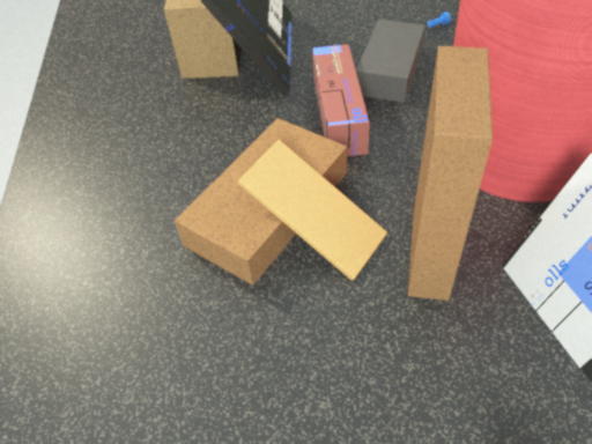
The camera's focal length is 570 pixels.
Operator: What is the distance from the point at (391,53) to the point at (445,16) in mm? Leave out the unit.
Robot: 110
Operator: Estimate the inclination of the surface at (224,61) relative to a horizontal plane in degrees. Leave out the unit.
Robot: 90
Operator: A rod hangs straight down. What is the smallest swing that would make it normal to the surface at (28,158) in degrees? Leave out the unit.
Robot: 0
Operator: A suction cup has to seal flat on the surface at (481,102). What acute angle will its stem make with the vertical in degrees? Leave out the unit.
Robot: 0
